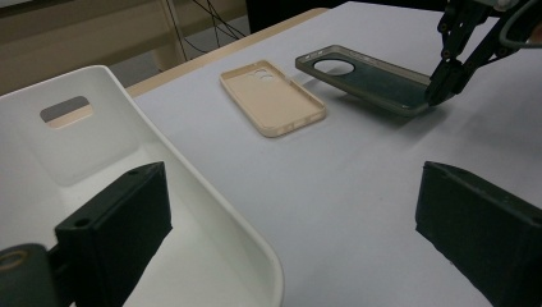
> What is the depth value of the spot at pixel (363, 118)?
307 mm
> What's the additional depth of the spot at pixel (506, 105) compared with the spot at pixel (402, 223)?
89 mm
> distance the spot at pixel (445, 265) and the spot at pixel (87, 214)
204 mm
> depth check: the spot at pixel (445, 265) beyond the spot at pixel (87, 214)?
Yes
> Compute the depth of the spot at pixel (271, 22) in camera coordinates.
1539 mm
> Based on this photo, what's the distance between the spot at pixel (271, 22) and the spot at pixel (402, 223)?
1548 mm
